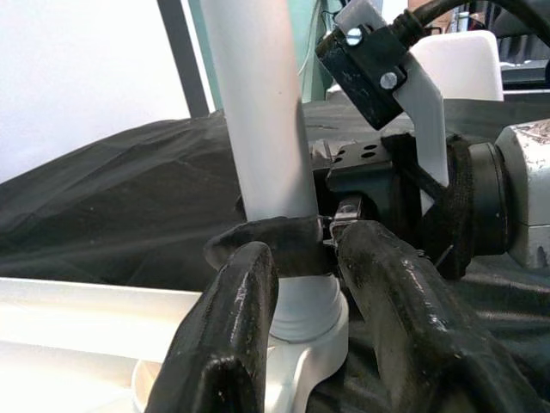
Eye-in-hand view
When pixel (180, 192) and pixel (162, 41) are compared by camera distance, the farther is pixel (162, 41).
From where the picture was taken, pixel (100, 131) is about 65.7 centimetres away.
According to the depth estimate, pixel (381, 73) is 11.9 centimetres from the camera.
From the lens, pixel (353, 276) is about 9.0 centimetres away.
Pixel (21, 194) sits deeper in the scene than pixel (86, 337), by 24.8 centimetres.
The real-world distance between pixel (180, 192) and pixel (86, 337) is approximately 20.0 centimetres.
